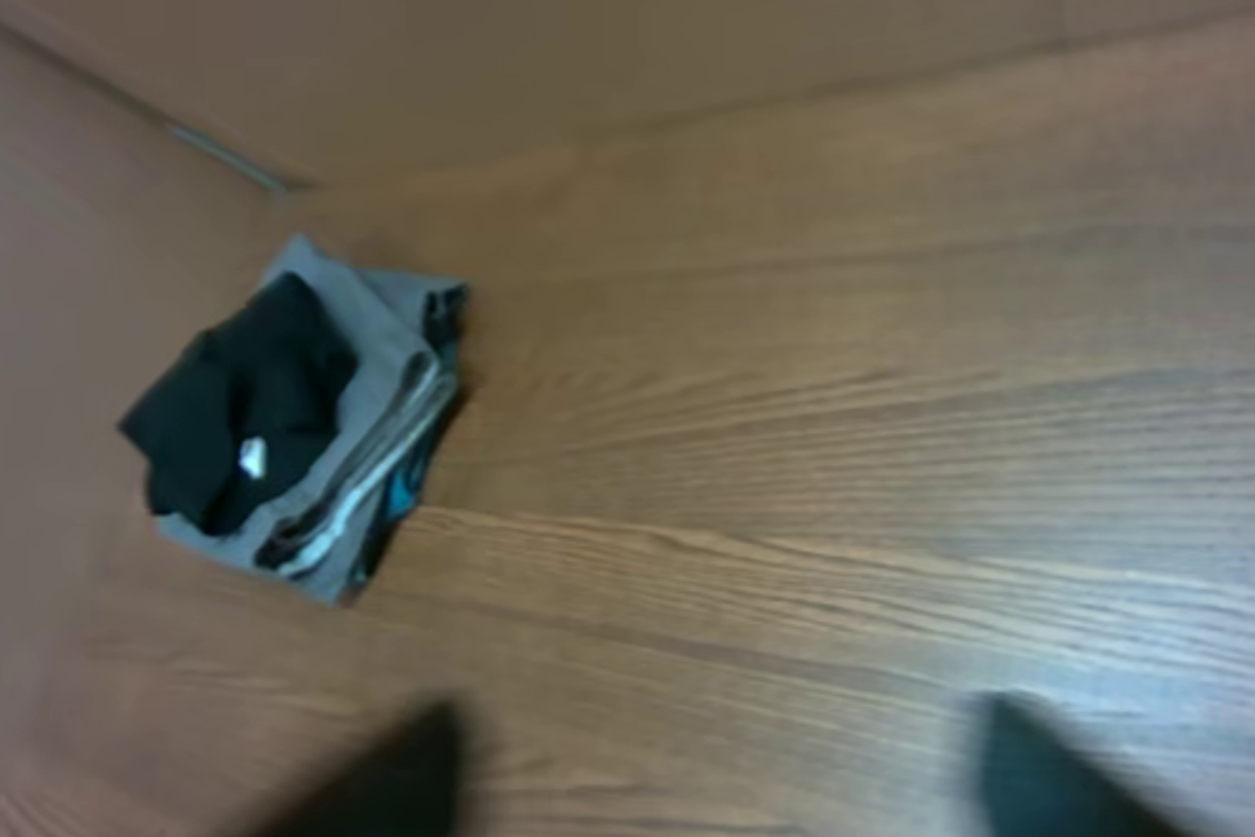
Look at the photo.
Prompt: The black cloth @ (256, 379) narrower than 440 mm? True or false?
Response: true

Prompt: Right or left: which way would the white tag need to move to be horizontally centred in the frame?
Response: right

Prompt: Toward which side of the image, left or right, must the black cloth @ (256, 379) move to be horizontally centred?
Response: right

